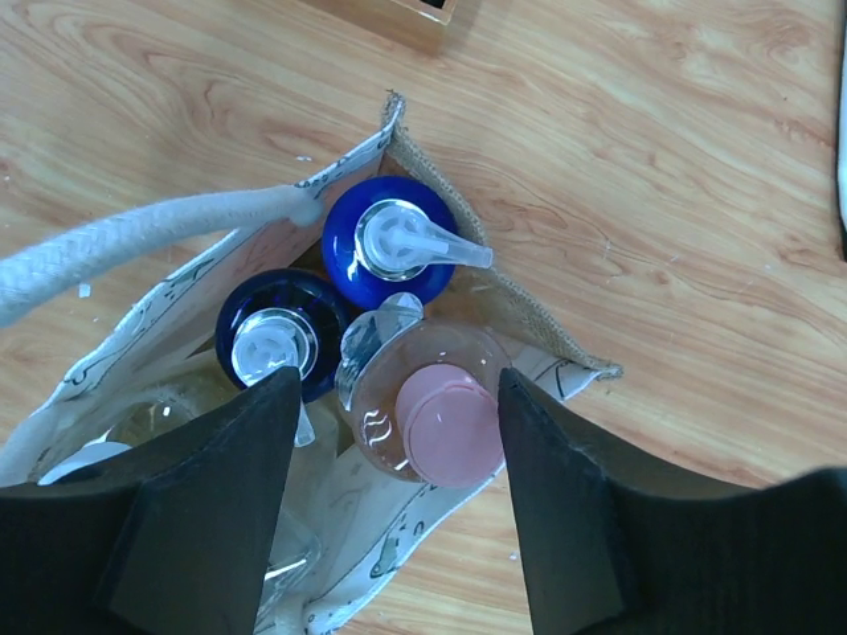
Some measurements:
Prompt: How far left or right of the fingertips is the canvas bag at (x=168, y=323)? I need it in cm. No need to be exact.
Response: 9 to the left

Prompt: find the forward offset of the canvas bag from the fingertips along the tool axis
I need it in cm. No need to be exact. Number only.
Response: 5

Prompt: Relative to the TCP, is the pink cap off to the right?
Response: Yes.

